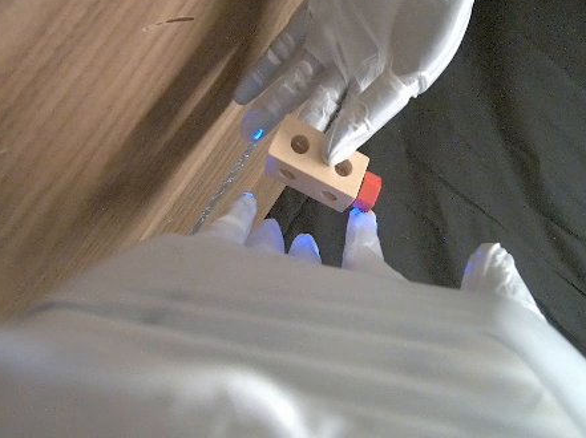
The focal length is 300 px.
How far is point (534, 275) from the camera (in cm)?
65.2
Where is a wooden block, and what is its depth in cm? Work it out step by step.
Location: (327, 183)
Edge pixels: (272, 141), (359, 187)
Size in the image = √((359 − 272)² + (187 − 141)²) = 98 px
Actual size ≈ 6.0 cm
Distance from the camera = focal length × actual size / size in the image = 300 × 6.0 / 98 = 18.4 cm
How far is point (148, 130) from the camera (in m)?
0.21
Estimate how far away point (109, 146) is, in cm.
19.0
